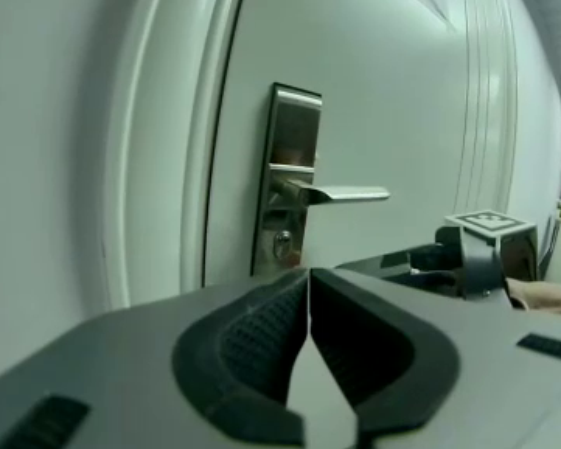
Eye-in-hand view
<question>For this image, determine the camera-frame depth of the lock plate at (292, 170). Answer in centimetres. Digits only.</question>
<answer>28.7</answer>
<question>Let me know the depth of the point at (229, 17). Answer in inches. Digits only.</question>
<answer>7.9</answer>
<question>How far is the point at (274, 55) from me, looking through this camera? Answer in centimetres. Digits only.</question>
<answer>23.5</answer>
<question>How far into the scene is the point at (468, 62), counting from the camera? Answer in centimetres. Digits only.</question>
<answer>38.9</answer>
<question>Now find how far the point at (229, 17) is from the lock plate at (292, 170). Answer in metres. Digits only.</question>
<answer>0.203</answer>
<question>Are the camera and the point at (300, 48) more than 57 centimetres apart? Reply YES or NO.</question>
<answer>NO.</answer>
